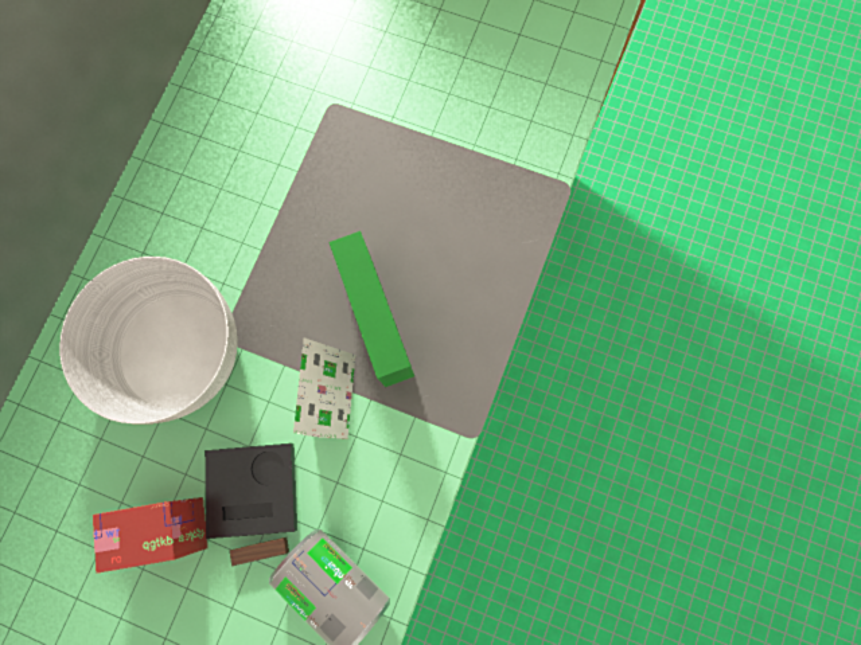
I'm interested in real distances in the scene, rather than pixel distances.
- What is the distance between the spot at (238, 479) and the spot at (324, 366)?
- around 16 centimeters
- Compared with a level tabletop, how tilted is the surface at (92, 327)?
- around 77 deg
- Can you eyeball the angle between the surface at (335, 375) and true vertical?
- around 22 deg
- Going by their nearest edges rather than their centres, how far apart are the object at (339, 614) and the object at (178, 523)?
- around 9 centimeters
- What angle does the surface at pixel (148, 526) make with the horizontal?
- around 0 deg
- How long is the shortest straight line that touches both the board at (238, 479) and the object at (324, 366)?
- around 2 centimeters
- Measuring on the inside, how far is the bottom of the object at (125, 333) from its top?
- around 9 centimeters
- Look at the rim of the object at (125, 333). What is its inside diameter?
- around 18 centimeters
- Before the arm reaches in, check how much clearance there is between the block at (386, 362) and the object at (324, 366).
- around 2 centimeters
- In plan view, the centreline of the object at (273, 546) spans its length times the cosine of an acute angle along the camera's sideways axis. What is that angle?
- around 13 deg
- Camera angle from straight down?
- around 12 deg
